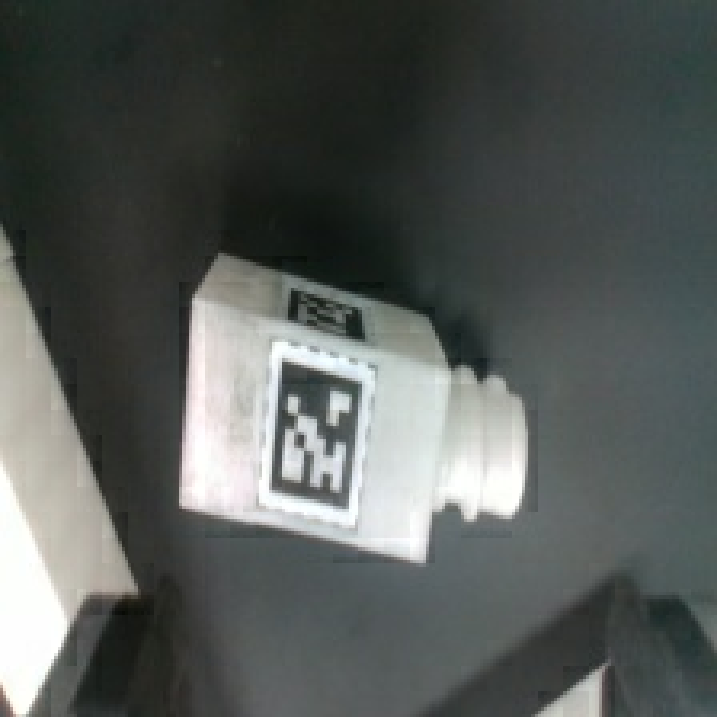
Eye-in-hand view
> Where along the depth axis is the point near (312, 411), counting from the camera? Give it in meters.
about 0.12 metres
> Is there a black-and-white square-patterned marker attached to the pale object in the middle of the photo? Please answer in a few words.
Yes, there is.
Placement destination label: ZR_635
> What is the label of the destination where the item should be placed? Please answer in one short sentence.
The destination label is ZR_635.
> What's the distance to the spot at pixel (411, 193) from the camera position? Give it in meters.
about 0.14 metres
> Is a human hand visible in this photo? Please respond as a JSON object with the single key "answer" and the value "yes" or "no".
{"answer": "no"}
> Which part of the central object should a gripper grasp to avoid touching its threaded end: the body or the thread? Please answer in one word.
Body
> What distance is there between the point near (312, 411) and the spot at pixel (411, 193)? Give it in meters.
about 0.05 metres
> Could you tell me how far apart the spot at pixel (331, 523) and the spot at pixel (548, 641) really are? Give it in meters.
about 0.09 metres
